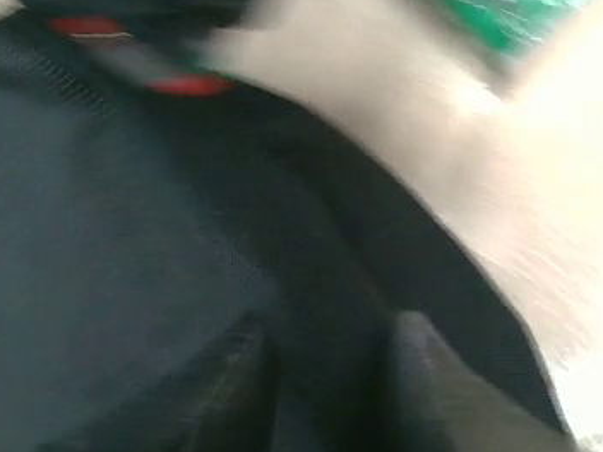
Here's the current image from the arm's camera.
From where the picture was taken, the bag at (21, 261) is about 217 mm away.
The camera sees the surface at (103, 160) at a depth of 201 mm.
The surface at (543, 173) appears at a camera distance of 196 mm.
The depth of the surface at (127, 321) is 206 mm.
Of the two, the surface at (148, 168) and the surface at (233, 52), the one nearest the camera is the surface at (148, 168).
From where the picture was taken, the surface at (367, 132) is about 211 mm away.
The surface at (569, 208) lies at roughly 193 mm from the camera.
